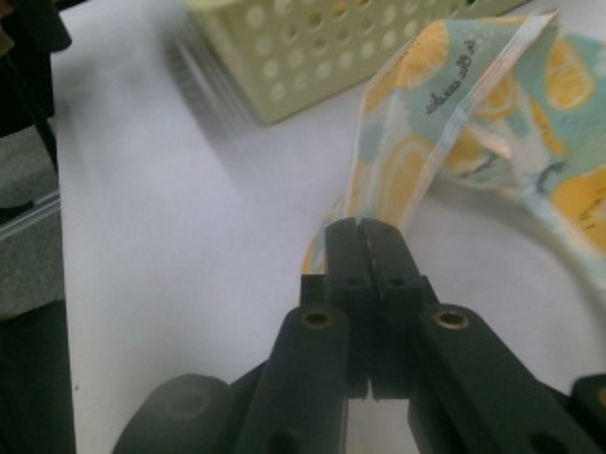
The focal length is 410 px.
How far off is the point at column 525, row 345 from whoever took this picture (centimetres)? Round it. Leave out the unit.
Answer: 15
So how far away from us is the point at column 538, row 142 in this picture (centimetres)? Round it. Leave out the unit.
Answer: 18
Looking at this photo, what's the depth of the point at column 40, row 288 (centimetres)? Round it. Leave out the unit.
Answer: 115
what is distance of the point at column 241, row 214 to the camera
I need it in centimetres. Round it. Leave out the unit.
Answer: 22
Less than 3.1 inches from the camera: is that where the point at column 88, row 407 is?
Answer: No
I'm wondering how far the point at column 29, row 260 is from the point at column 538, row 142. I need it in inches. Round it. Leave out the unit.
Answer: 54
